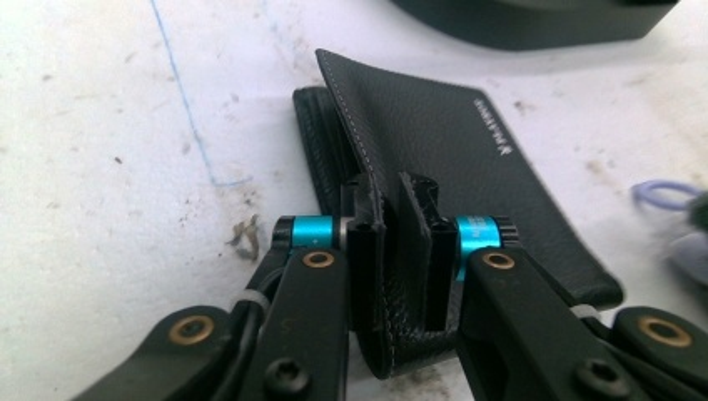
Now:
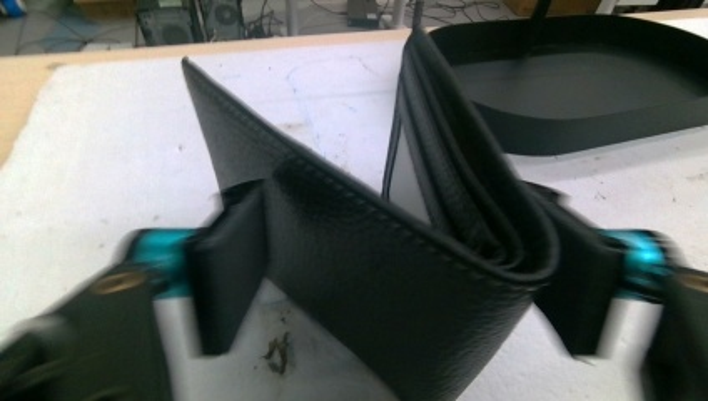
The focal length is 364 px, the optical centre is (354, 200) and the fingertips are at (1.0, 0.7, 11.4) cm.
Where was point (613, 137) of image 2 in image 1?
[566, 40]
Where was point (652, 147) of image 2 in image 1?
[596, 54]
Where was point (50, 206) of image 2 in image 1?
out of view
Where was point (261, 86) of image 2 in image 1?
out of view
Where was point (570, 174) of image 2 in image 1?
[530, 70]
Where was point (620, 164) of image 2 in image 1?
[571, 66]
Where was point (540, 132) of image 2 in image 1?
[504, 24]
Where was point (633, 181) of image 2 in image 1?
[582, 82]
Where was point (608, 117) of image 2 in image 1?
[569, 15]
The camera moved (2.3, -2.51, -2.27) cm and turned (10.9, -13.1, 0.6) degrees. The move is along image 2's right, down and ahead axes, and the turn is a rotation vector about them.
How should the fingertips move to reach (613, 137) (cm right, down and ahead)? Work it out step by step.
In image 1: (566, 40)
Lens distortion: small
Corrected for the turn = (566, 40) rotated by (-10.9, 13.1, -0.6) degrees = (674, 94)
Shift in x = 674 - 613 = 61 px
Pixels from centre = 674 - 354 = 320 px
Depth = (focal length * move right - pixels from centre * move ahead) / shift = (364 * 2.3 - 320 * (-2.27)) / 61 = (837.2 - (-726.4)) / 61 = 1563.6 / 61 = 25.6 cm
Right of the camera ≈ 18.5 cm
Down from the camera ≈ -4.5 cm
Offset = (right, down, depth) - fingertips = (18.5, -4.5, 25.6) - (1.0, 0.7, 11.4) = (17.5, -5.2, 14.2) cm
Would closing now pinch that exact spot? no
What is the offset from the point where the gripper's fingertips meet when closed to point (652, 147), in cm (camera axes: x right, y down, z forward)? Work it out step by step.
In image 1: (596, 54)
Lens distortion: small
Corrected for the turn = (596, 54) rotated by (-10.9, 13.1, -0.6) degrees = (716, 106)
Shift in x = 716 - 652 = 64 px
Pixels from centre = 716 - 354 = 362 px
Depth = (focal length * move right - pixels from centre * move ahead) / shift = (364 * 2.3 - 362 * (-2.27)) / 64 = (837.2 - (-821.74)) / 64 = 1658.94 / 64 = 25.9 cm
Right of the camera ≈ 21.5 cm
Down from the camera ≈ -3.8 cm
Offset = (right, down, depth) - fingertips = (21.5, -3.8, 25.9) - (1.0, 0.7, 11.4) = (20.5, -4.5, 14.5) cm
Would closing now pinch that exact spot? no
